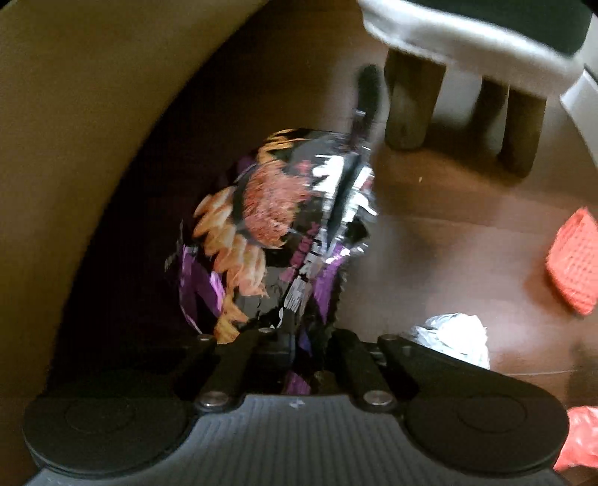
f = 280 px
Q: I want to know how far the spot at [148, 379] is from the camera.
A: 0.062 metres
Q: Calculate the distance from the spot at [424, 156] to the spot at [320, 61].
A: 0.237 metres
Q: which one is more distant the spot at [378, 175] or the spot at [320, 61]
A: the spot at [320, 61]
